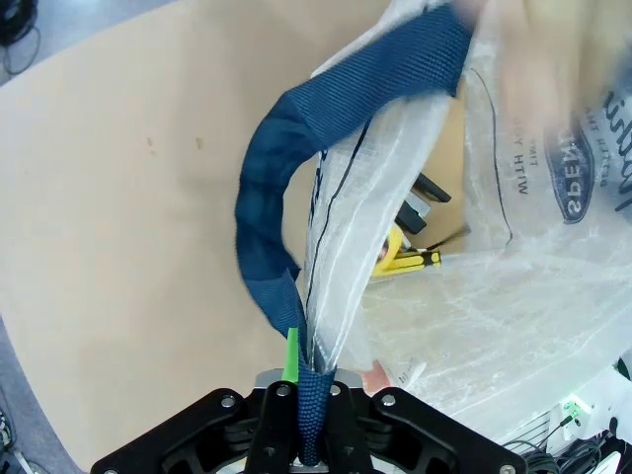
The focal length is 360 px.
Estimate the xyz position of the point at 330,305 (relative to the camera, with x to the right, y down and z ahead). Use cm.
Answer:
(0.2, 1.7, 12.3)

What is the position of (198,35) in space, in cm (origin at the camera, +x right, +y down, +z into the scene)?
(-14.8, -26.3, 35.1)

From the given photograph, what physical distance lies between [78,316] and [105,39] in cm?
35.7

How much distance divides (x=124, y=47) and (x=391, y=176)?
1.374 feet

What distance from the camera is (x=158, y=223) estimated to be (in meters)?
0.380

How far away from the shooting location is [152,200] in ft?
1.232

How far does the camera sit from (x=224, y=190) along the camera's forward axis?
384mm

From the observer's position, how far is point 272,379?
11.7 centimetres

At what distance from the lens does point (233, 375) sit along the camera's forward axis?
0.417 m

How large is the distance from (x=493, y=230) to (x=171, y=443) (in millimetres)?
427

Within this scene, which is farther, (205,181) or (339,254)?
(205,181)

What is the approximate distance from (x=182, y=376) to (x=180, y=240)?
17.2cm

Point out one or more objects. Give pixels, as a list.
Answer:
- navy strap handle (267, 226)

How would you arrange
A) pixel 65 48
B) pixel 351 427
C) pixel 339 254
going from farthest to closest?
pixel 65 48
pixel 339 254
pixel 351 427

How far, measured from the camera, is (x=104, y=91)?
0.346 m

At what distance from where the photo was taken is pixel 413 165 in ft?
0.369

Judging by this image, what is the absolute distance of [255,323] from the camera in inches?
16.16

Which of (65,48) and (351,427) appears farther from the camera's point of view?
(65,48)
